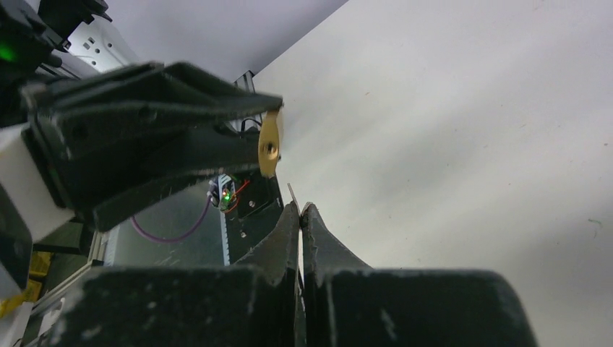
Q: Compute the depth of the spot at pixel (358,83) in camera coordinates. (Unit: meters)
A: It's 0.535 m away.
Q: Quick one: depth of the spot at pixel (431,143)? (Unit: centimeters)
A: About 40.5 cm.
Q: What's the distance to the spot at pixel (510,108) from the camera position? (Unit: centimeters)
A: 36.9 cm.
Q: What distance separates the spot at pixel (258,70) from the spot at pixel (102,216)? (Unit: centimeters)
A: 68.5 cm or so.
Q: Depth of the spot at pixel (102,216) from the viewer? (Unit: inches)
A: I'd estimate 6.6 in.
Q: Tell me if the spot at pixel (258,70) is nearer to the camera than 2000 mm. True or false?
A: True
